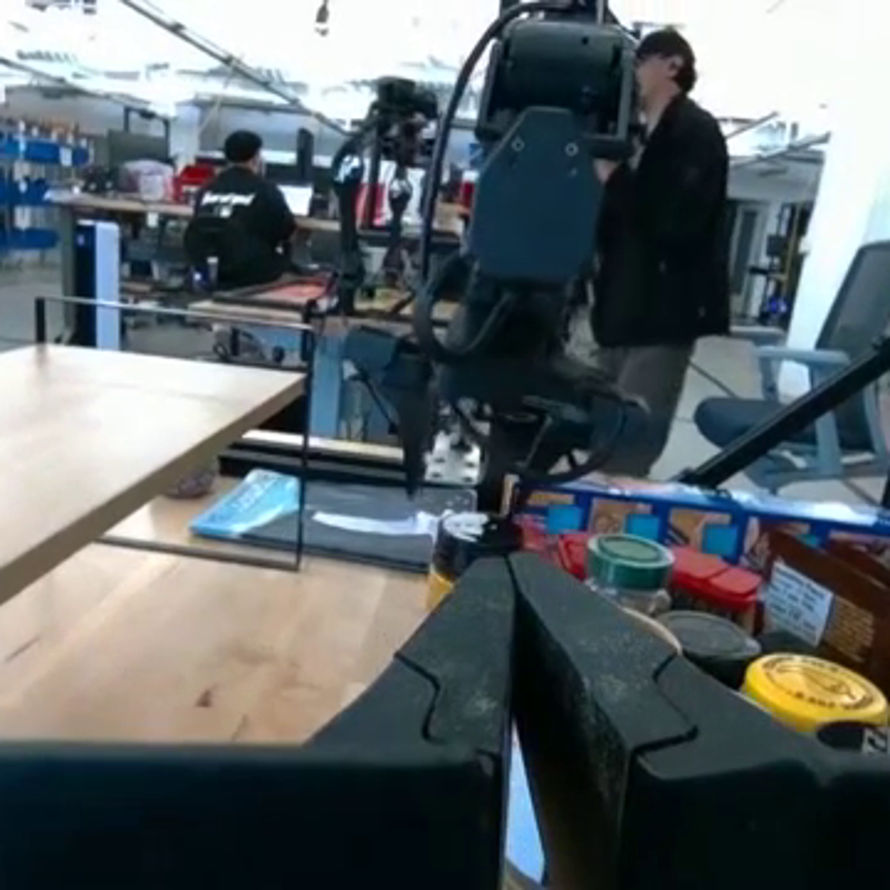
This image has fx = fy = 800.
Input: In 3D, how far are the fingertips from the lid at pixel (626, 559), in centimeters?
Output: Distance is 30.2 cm.
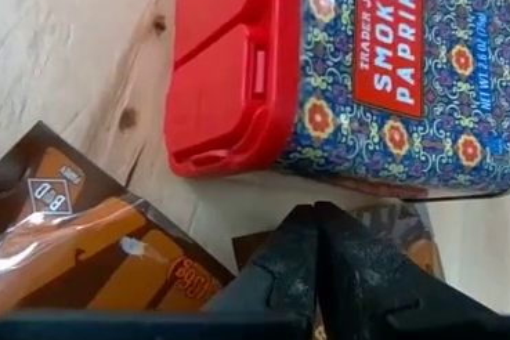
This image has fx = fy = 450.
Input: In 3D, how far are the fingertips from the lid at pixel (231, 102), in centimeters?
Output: Distance is 4.0 cm.
